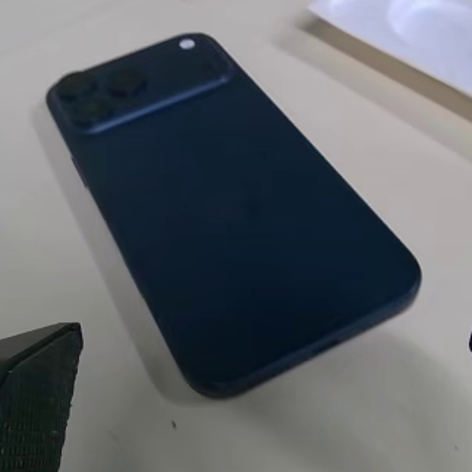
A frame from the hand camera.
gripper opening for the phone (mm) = 72
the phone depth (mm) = 177
